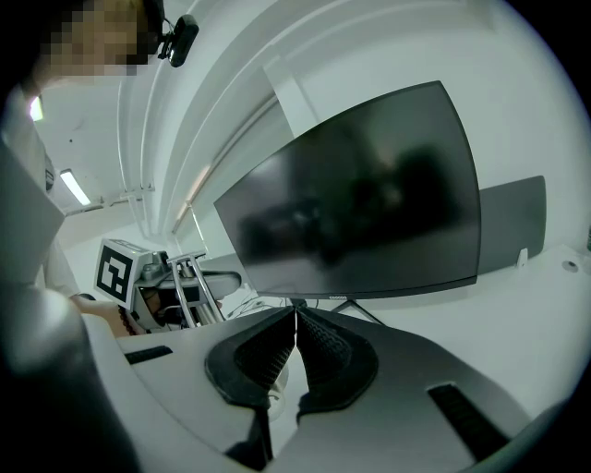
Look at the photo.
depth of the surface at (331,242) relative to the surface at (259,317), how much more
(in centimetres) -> 18.8 centimeters
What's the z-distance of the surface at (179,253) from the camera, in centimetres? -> 262.8 centimeters
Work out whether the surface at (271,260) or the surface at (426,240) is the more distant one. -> the surface at (271,260)
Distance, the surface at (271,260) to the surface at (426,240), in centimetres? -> 34.2 centimeters
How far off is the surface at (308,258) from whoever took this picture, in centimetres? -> 30.7 centimeters
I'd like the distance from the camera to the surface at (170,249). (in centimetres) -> 255.2 centimeters
